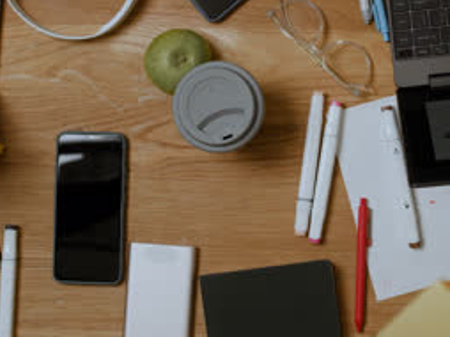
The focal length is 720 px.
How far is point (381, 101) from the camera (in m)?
0.75
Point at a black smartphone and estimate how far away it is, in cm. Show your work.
Pixel: (89, 208)
Opposite edges: (87, 282), (91, 133)
Size in the image = √((91 − 87)² + (282 − 133)²) = 149 px
True size ≈ 15.2 cm
Depth = focal length × true size / size in the image = 720 × 15.2 / 149 = 73.4 cm
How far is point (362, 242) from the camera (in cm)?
72.6
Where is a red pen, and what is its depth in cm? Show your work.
Pixel: (362, 266)
Opposite edges: (358, 330), (364, 197)
Size in the image = √((364 − 358)² + (330 − 197)²) = 133 px
True size ≈ 13.3 cm
Depth = focal length × true size / size in the image = 720 × 13.3 / 133 = 72.0 cm
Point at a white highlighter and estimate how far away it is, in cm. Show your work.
Pixel: (309, 165)
Opposite edges: (300, 235), (319, 93)
Size in the image = √((319 − 300)² + (235 − 93)²) = 143 px
True size ≈ 14.6 cm
Depth = focal length × true size / size in the image = 720 × 14.6 / 143 = 73.5 cm
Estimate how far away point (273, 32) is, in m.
0.76
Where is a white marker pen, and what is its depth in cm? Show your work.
Pixel: (399, 178)
Opposite edges: (385, 107), (415, 247)
Size in the image = √((415 − 385)² + (247 − 107)²) = 143 px
True size ≈ 14.5 cm
Depth = focal length × true size / size in the image = 720 × 14.5 / 143 = 73.0 cm
